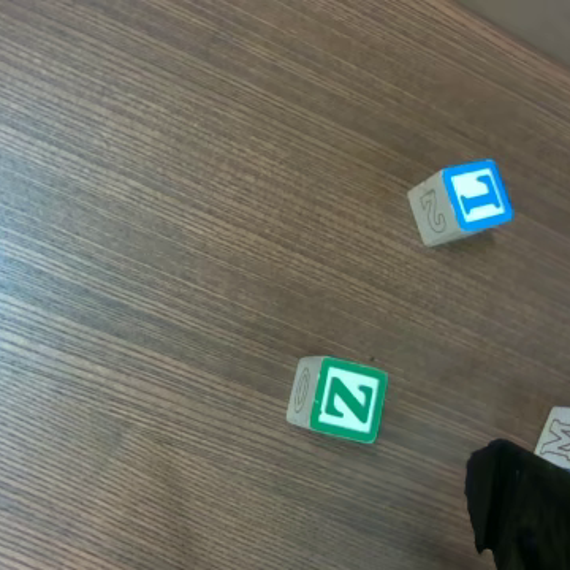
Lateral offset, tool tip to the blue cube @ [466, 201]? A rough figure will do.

Right 108 millimetres

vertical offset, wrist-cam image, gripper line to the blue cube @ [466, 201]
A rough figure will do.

Up 3 millimetres

